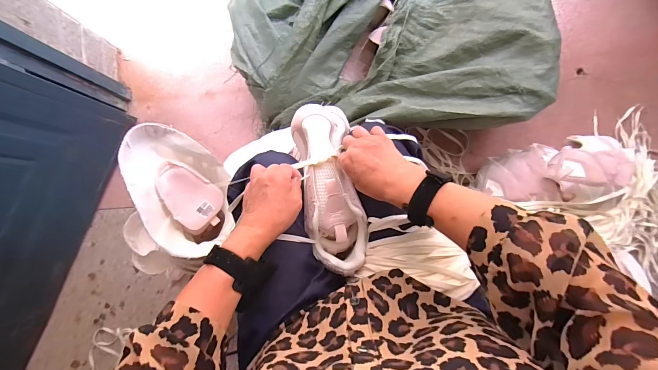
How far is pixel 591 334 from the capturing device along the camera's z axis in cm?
21.3

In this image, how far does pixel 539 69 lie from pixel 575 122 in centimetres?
33.0

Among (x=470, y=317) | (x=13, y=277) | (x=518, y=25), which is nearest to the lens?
(x=470, y=317)

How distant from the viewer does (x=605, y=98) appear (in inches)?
35.69

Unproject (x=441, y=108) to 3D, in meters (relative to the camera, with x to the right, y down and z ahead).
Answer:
(0.232, -0.158, 0.648)

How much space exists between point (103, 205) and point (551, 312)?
1.13 metres

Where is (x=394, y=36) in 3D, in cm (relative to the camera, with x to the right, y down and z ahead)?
(14.3, -32.5, 68.7)

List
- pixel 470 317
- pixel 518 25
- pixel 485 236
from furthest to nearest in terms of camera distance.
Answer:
pixel 518 25
pixel 470 317
pixel 485 236

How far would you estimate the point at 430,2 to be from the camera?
0.75 meters

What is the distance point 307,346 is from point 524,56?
704mm

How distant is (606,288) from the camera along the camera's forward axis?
0.22 m

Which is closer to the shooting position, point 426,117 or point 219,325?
point 219,325

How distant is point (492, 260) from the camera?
0.27 m

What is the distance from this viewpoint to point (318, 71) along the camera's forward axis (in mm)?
741

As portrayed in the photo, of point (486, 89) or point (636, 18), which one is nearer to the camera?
point (486, 89)

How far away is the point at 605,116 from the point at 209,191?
103.9 centimetres

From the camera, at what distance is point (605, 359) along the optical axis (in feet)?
0.65

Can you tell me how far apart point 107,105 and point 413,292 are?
3.077 feet

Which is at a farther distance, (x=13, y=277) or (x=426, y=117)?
(x=13, y=277)

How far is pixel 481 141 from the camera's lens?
88.6 centimetres

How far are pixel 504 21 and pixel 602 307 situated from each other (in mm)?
638

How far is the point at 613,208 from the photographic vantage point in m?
0.68

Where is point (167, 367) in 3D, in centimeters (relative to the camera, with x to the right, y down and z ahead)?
(-13.5, 15.3, 26.3)
